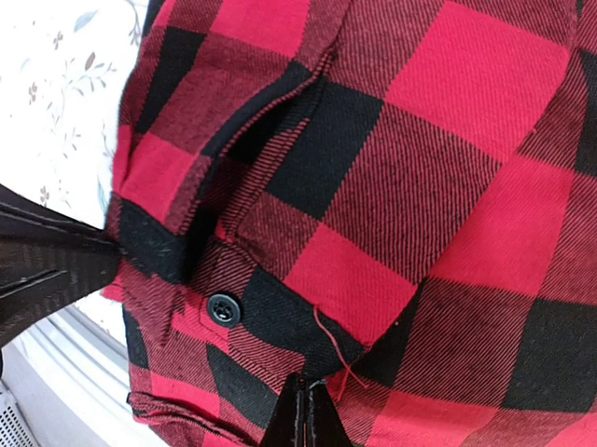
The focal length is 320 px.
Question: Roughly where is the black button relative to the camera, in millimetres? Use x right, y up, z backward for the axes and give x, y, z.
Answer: -24, -26, -93

